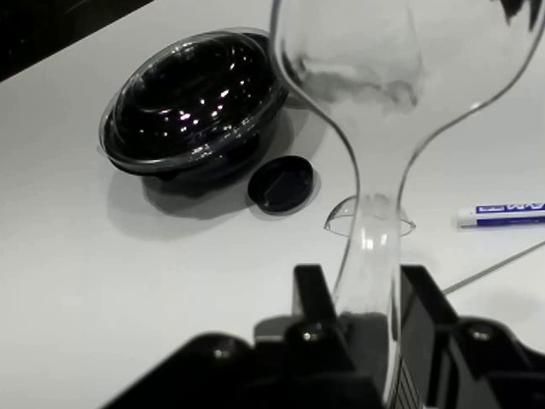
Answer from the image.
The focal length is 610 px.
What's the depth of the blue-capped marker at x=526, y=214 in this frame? 58.4 centimeters
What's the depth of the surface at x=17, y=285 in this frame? 77.4 centimeters
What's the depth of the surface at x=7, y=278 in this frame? 79.2 centimeters
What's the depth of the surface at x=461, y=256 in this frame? 58.2 centimeters
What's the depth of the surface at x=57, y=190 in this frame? 89.0 centimeters
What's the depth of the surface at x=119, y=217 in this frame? 79.7 centimeters
